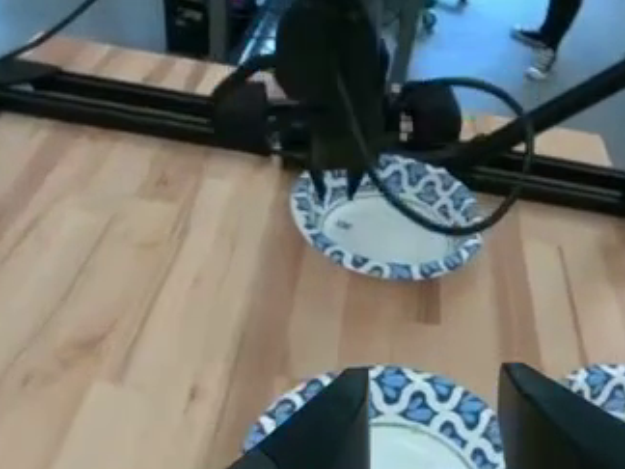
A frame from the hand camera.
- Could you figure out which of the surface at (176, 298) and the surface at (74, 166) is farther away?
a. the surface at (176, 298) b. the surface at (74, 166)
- b.
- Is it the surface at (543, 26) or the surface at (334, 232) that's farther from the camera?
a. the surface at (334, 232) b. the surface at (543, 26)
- b.
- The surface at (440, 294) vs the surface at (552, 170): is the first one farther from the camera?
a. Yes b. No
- b.
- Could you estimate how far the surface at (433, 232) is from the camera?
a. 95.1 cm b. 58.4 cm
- b.
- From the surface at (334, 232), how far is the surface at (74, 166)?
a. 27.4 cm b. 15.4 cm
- a.
